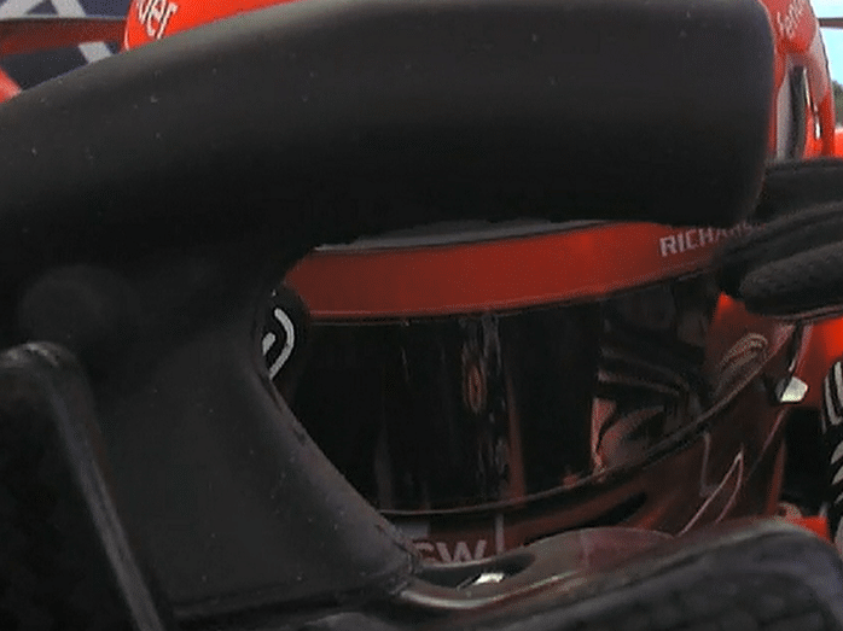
The picture puts the helmet visor at 507,397 at a depth of 43 cm.
The range from the camera to the red racing helmet is 43 cm.
